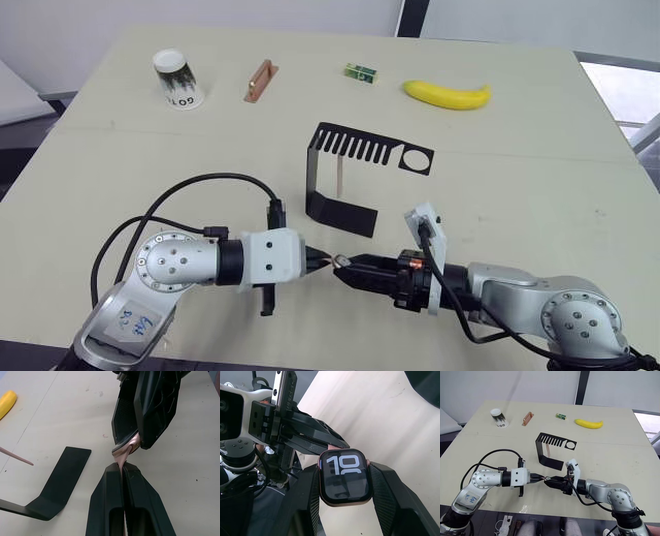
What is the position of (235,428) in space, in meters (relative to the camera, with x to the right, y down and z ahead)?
(-0.088, -0.023, 0.125)

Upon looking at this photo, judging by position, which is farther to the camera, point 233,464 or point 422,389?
point 233,464

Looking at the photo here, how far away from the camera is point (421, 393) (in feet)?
0.524

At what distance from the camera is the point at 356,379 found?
315 mm

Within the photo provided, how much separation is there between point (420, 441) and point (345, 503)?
0.393ft

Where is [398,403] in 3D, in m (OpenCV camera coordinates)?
(0.098, -0.072, 0.194)

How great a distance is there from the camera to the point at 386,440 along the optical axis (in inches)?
7.16

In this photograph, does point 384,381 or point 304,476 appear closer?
point 304,476

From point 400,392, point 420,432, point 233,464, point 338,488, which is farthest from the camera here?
point 233,464

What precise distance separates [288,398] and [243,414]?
45 millimetres

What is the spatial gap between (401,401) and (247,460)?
0.945 feet

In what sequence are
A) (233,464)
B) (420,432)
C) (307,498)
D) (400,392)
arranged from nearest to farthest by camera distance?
(307,498)
(420,432)
(400,392)
(233,464)

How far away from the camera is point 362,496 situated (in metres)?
0.083

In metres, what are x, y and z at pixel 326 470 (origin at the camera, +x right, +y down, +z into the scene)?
(-0.002, 0.012, 0.092)

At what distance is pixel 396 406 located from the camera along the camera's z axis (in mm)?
193

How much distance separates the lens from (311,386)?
57.0 cm

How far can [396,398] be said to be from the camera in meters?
0.200

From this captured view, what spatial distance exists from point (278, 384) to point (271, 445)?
5.9 centimetres

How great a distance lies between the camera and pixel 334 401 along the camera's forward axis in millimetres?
355

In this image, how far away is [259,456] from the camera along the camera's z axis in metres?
0.262

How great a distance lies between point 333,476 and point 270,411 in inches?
3.34

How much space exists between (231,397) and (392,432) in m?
0.181

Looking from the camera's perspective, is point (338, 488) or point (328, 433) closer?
point (338, 488)
